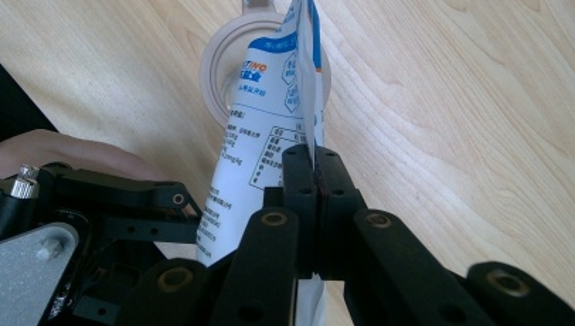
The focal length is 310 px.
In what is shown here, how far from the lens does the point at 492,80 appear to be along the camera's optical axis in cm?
30.0

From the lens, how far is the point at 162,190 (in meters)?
0.145

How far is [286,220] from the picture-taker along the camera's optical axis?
7.3 centimetres

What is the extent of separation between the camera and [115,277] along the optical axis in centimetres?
15.8

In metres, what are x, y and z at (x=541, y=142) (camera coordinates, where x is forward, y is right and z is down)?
(0.309, 0.254, -0.021)

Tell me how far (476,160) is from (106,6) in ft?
1.202

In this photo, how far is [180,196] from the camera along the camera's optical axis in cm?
15.0

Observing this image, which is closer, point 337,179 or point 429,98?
point 337,179

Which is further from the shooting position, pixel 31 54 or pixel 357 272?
pixel 31 54

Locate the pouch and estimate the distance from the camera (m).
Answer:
(257,132), 0.136 m

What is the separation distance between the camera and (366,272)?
6.8 cm

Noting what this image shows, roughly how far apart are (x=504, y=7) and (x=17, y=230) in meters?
0.403

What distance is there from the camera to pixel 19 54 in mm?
252

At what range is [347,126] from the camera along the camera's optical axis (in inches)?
11.25

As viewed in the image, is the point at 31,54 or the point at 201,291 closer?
the point at 201,291

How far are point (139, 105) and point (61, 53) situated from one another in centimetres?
7.7

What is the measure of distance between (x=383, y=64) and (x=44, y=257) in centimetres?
28.1

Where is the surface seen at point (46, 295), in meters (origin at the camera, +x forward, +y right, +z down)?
(0.115, -0.092, 0.050)
